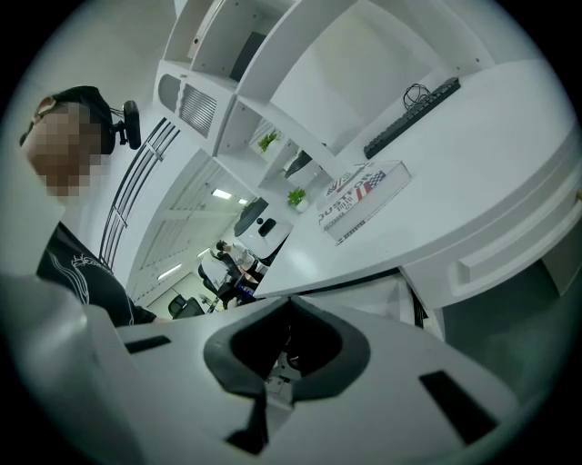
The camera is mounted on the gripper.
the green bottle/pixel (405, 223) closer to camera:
Not found
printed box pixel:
(361, 194)
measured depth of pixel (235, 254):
2679 mm
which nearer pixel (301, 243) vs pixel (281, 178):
Pixel (301, 243)
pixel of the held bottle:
Not found
